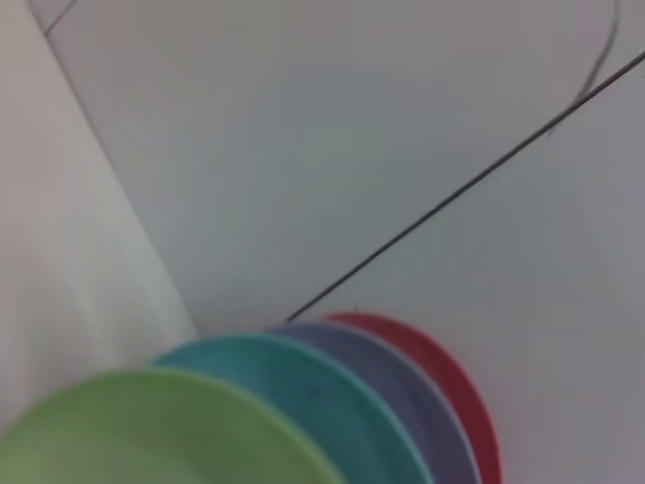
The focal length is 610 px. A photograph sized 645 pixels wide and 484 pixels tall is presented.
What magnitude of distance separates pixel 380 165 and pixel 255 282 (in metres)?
0.151

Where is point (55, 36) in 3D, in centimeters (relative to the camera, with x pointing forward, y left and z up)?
(63.9, 28.3, 21.4)

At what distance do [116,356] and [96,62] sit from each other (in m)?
0.302

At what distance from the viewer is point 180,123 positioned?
0.575 metres

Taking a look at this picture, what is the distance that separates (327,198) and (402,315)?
0.384 feet

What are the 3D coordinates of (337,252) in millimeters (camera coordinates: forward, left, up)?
(504, -6, -8)

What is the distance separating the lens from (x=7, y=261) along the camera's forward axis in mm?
471

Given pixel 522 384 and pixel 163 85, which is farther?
pixel 163 85

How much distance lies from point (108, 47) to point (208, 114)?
14.0 cm

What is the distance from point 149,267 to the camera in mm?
570

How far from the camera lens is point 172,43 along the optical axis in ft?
1.902

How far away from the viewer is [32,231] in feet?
1.638

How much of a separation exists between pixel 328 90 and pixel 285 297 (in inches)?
7.07

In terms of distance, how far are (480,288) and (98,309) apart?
12.31 inches

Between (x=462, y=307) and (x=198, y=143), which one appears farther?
(x=198, y=143)

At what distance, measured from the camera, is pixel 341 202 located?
0.505 metres

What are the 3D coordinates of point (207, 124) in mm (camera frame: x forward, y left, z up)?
(564, 113, 110)

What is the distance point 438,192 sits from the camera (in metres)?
0.468

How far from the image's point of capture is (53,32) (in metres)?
0.640

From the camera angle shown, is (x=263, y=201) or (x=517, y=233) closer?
(x=517, y=233)

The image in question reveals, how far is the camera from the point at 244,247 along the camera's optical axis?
0.545 metres
